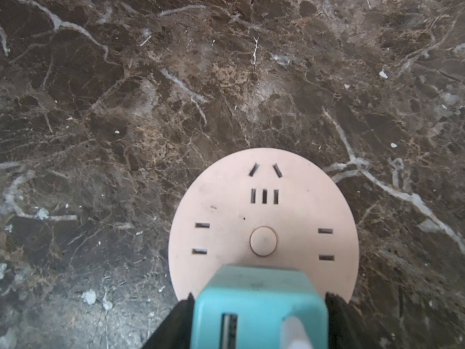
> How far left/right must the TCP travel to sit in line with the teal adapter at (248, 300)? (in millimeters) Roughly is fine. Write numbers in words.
left by four millimetres
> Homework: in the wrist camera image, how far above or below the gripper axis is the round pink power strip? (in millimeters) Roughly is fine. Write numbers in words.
up by sixteen millimetres
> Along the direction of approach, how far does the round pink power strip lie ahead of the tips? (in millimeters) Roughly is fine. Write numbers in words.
forty-three millimetres
